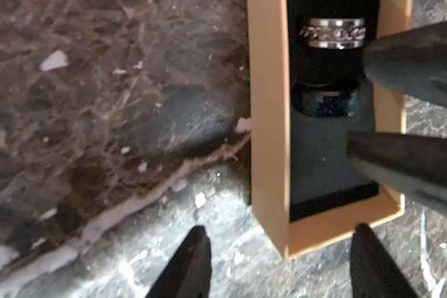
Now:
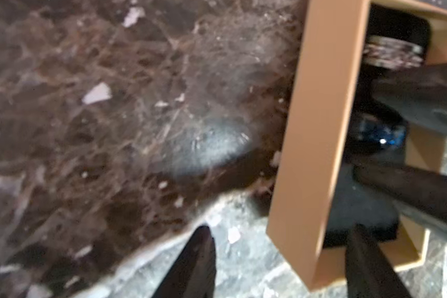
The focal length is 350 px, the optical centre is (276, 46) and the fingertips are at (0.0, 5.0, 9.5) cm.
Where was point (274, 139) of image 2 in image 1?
[237, 106]
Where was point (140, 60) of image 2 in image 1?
[96, 28]
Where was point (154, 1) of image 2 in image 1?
out of view
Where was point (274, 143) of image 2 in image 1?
[237, 110]
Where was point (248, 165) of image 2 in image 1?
[211, 131]
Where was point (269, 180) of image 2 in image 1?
[233, 146]
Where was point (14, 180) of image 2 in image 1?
out of view
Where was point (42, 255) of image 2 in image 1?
[7, 216]
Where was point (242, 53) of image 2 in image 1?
[199, 22]
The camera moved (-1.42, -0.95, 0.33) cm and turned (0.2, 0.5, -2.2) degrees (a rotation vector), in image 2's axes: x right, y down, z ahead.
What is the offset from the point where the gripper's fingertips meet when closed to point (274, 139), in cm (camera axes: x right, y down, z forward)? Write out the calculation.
In image 1: (237, 106)
Lens distortion: small
Without the rotation = (237, 106) rotated by (-0.2, -0.5, 2.2) degrees = (232, 106)
Disparity in x = 232 - 274 = -42 px
Pixels from centre = 232 - 276 = -44 px
Depth = (focal length * move right - pixels from centre * move ahead) / disparity = (350 * (-1.42) - (-44) * 0.33) / (-42) = (-497 - (-14.52)) / (-42) = -482.48 / (-42) = 11.5 cm
Right of the camera: about -0.1 cm
Down from the camera: about 2.9 cm
Offset = (right, down, depth) - fingertips = (-0.1, 2.9, 11.5) - (0.0, 5.0, 9.5) = (-0.1, -2.1, 2.0) cm
Between the fingers? no
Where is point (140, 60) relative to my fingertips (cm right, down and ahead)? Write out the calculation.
In image 1: (96, 28)
Lens distortion: small
Without the rotation = (96, 28) rotated by (-0.2, -0.5, 2.2) degrees = (93, 22)
Disparity in x = 93 - 140 = -47 px
Pixels from centre = 93 - 276 = -183 px
Depth = (focal length * move right - pixels from centre * move ahead) / disparity = (350 * (-1.42) - (-183) * 0.33) / (-47) = (-497 - (-60.39)) / (-47) = -436.61 / (-47) = 9.3 cm
Right of the camera = (x - centre x) * depth / focal length = (140 - 276) * 9.3 / 350 = -3.6 cm
Down from the camera = (y - centre y) * depth / focal length = (60 - 46) * 9.3 / 350 = 0.4 cm
Offset = (right, down, depth) - fingertips = (-3.6, 0.4, 9.3) - (0.0, 5.0, 9.5) = (-3.6, -4.6, -0.2) cm
Between the fingers? no
